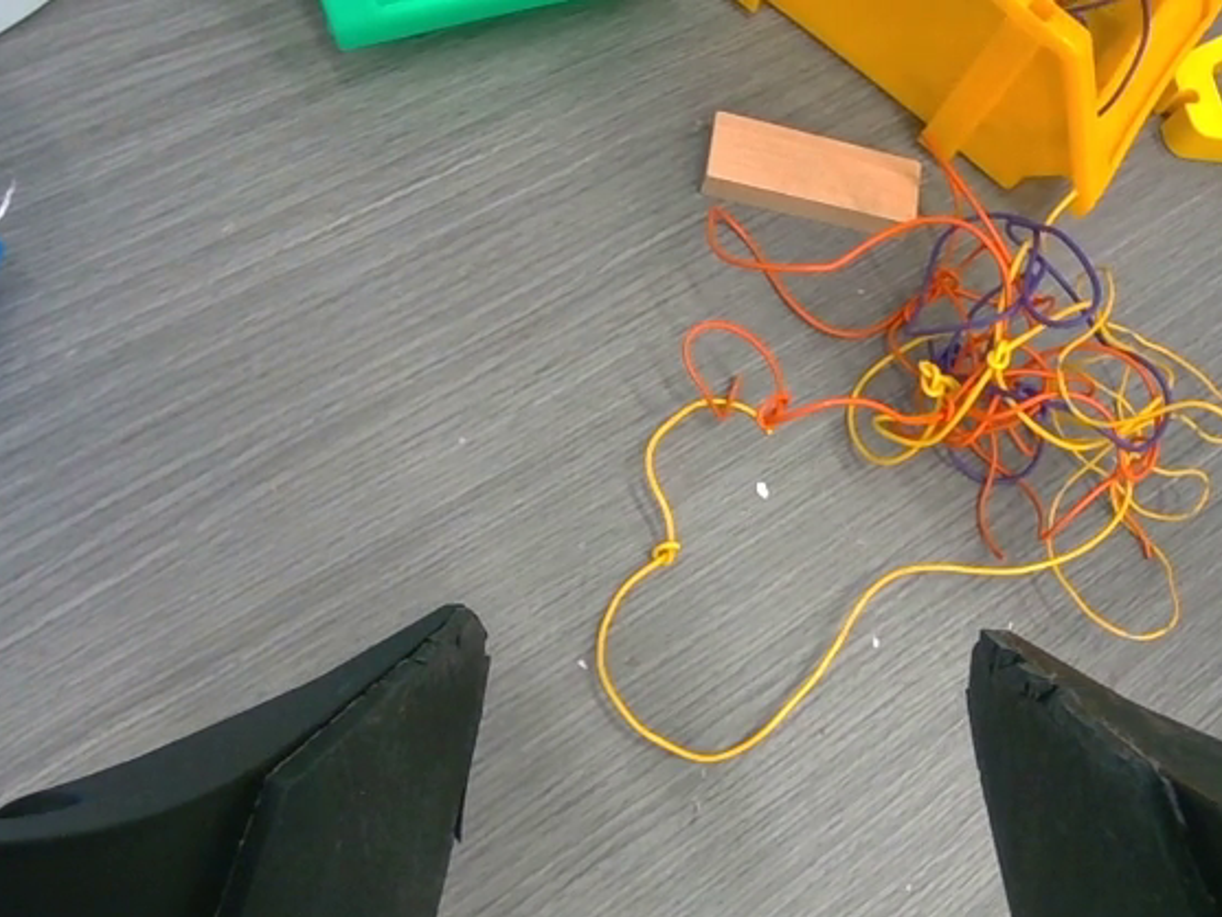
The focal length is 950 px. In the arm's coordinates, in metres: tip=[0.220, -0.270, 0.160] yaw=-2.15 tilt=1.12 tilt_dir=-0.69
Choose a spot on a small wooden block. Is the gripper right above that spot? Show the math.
Small wooden block: at (812, 172)
Where the gripper would land: (622, 698)
Gap right in the image ≈ 0.060 m
Gap up in the image ≈ 0.178 m
Image right, in the arm's axes = (cos(yaw), sin(yaw)) = (cos(-2.15), sin(-2.15)) = (-0.547, -0.837)
Image up, in the arm's axes = (-sin(yaw), cos(yaw)) = (0.837, -0.547)
Move = gap right × image right + gap up × image up = 0.060 × (-0.547, -0.837) + 0.178 × (0.837, -0.547) = (0.116, -0.148) m
Target = tip + move = (0.220, -0.270) + (0.116, -0.148) = (0.336, -0.418) m
Length of the move = √(0.116² + (-0.148)²) = 0.188 m
Lined up (within 0.02 m)? 0.188 ≥ 0.02, so no
